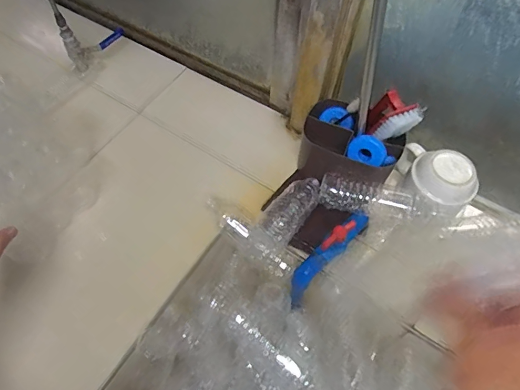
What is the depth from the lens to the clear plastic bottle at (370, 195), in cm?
60.9
